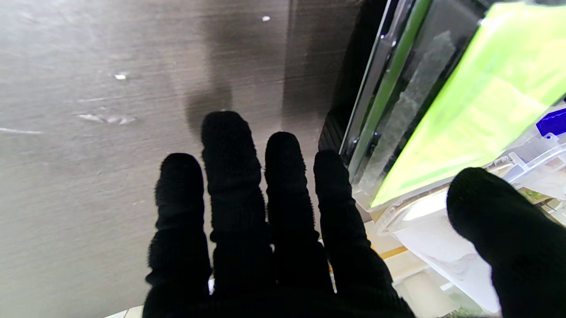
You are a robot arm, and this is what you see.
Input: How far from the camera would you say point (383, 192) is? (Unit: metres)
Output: Roughly 0.155 m.
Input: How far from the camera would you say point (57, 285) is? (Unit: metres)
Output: Roughly 0.227 m.
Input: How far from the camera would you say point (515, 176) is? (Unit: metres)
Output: Roughly 0.314 m.
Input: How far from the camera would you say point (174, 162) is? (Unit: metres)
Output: Roughly 0.104 m.
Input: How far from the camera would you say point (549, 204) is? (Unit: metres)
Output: Roughly 0.533 m.
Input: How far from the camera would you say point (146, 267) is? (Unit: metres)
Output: Roughly 0.272 m.
